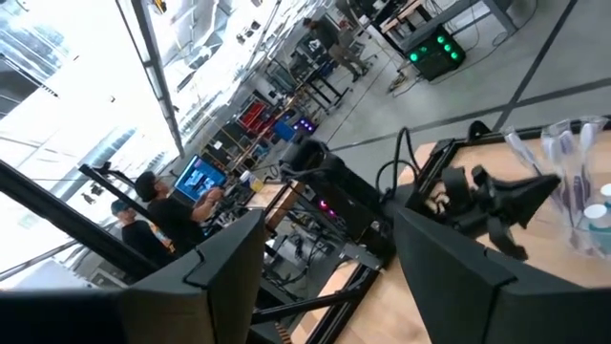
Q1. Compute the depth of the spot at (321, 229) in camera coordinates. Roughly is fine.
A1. Around 2.8 m.

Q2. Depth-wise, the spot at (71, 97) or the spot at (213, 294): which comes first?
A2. The spot at (213, 294).

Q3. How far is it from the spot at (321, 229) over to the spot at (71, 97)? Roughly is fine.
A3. Around 2.6 m.

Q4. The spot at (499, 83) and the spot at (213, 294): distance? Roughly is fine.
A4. Around 3.1 m.

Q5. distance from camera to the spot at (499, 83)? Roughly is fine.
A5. Around 2.6 m.

